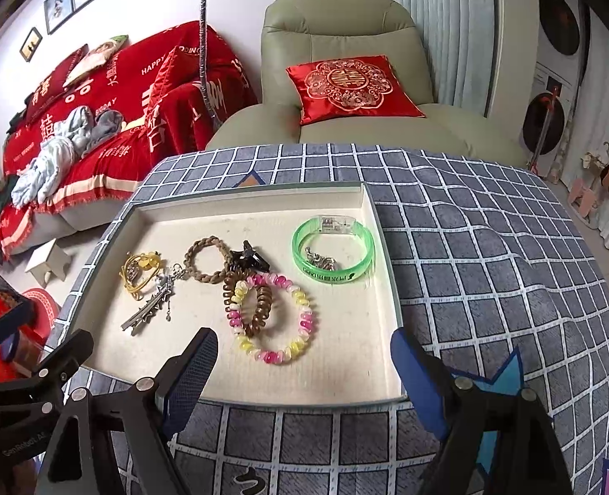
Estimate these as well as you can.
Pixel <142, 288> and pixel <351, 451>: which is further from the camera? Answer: pixel <142, 288>
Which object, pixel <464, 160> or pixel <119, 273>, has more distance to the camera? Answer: pixel <464, 160>
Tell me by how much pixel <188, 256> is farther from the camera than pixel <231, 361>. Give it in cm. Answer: 6.5
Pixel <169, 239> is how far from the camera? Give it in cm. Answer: 27.1
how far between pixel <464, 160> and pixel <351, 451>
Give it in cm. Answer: 43.7
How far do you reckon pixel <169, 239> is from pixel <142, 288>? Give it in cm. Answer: 7.5
